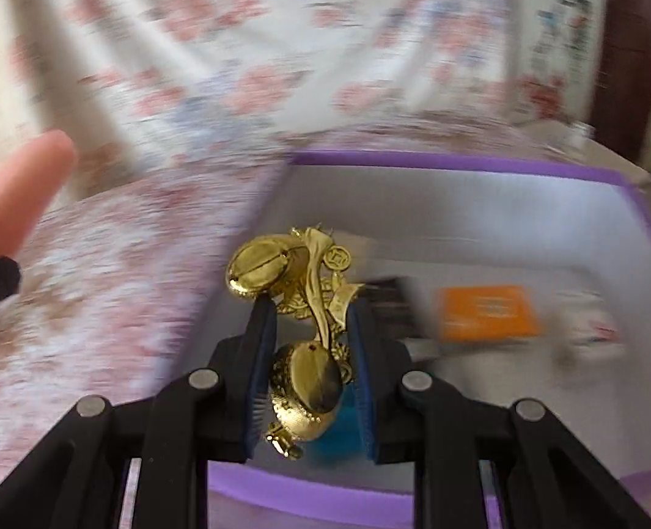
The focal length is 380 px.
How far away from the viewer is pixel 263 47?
0.64 meters

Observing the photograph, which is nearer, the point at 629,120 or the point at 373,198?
the point at 373,198

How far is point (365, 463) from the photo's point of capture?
220 millimetres

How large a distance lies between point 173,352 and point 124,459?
0.25 m

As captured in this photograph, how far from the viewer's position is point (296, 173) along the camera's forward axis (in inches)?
11.56

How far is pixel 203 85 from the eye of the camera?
2.128 feet

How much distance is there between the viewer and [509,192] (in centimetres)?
28.2

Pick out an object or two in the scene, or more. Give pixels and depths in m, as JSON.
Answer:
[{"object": "purple box", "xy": [633, 272], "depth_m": 0.229}, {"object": "gold ornament", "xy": [302, 316], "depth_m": 0.126}, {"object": "orange card", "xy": [488, 311], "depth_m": 0.265}]

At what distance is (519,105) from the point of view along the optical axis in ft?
3.47

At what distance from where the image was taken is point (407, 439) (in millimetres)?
71

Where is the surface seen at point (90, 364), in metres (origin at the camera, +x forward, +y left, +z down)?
(0.287, 0.212, 0.099)

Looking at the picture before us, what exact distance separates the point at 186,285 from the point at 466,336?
0.26 metres

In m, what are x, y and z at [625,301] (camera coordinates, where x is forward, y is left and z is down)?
(0.240, -0.249, 0.041)

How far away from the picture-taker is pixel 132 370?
0.28 metres

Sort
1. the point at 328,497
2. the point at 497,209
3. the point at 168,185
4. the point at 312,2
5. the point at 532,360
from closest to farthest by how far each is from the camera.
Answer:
1. the point at 328,497
2. the point at 532,360
3. the point at 497,209
4. the point at 168,185
5. the point at 312,2

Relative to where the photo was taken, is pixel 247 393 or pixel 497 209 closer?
pixel 247 393

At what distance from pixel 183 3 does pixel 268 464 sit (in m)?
0.71

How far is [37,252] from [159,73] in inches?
16.10
